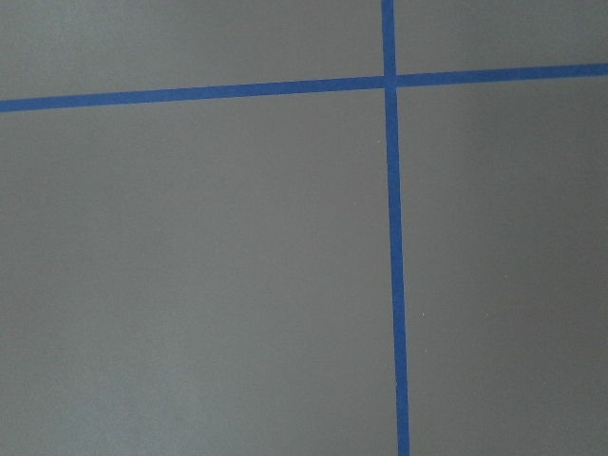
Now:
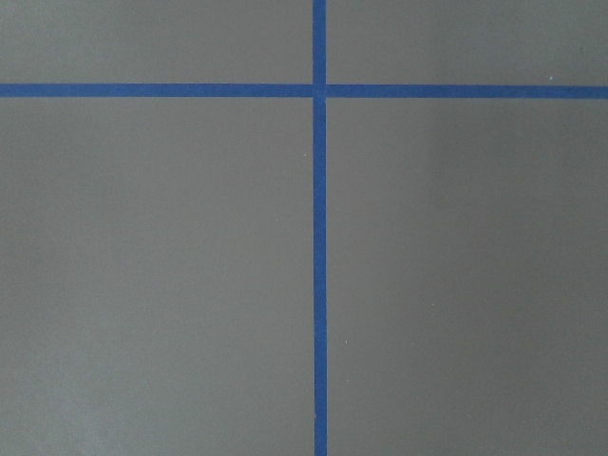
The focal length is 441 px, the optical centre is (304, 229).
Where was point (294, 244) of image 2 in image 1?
[372, 225]
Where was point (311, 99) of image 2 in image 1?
[382, 90]
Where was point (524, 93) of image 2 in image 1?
[588, 71]
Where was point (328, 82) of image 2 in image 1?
[398, 72]
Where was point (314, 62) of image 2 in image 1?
[385, 55]
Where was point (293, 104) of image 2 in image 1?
[366, 95]
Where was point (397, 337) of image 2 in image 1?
[472, 309]
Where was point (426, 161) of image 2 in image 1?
[494, 141]
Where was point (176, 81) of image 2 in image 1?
[259, 81]
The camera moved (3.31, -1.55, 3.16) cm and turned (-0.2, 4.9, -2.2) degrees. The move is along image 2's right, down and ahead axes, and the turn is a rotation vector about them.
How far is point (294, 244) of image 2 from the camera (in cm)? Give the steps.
Same point in image 1: (372, 225)
Lens distortion: small
Without the rotation = (372, 225) rotated by (0.2, -4.9, 2.2) degrees = (334, 225)
Shift in x = 334 - 294 = 40 px
Pixels from centre = 334 - 304 = 30 px
Depth = (focal length · move right - pixels from centre · move ahead) / shift = (441 · 3.31 - 30 · 3.16) / 40 = (1459.71 - 94.8) / 40 = 1364.91 / 40 = 34.1 cm
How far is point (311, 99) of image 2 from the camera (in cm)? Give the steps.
Same point in image 1: (382, 90)
Lens distortion: small
Without the rotation = (382, 90) rotated by (0.2, -4.9, 2.2) degrees = (349, 92)
Shift in x = 349 - 311 = 38 px
Pixels from centre = 349 - 304 = 45 px
Depth = (focal length · move right - pixels from centre · move ahead) / shift = (441 · 3.31 - 45 · 3.16) / 38 = (1459.71 - 142.2) / 38 = 1317.51 / 38 = 34.7 cm
